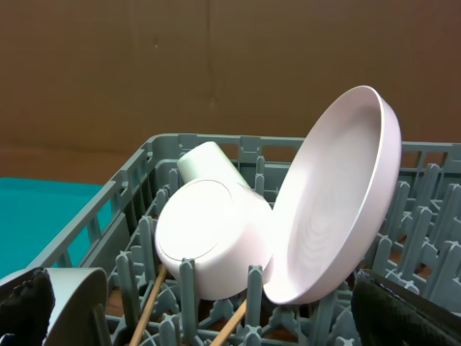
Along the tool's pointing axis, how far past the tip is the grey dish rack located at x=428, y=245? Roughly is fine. It's 20 centimeters.
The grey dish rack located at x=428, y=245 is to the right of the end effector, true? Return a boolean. true
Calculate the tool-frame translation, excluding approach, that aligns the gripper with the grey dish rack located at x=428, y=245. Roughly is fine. Move the gripper 24 centimeters to the right and 14 centimeters down.
